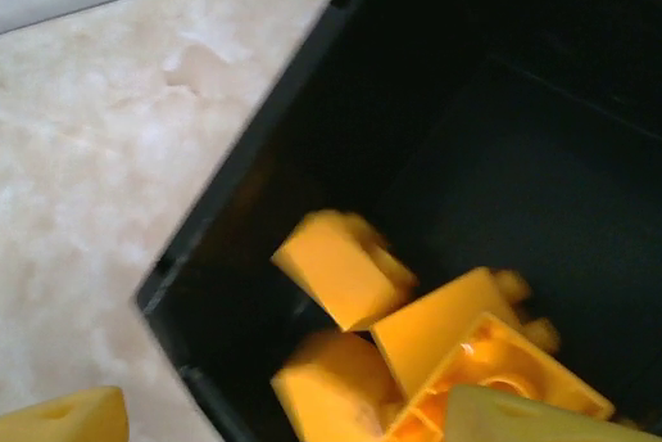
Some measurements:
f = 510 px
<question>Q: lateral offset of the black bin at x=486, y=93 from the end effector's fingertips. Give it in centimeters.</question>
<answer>7 centimeters right</answer>
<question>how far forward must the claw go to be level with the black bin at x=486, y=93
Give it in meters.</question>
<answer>~0.11 meters</answer>
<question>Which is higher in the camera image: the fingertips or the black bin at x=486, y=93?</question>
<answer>the black bin at x=486, y=93</answer>
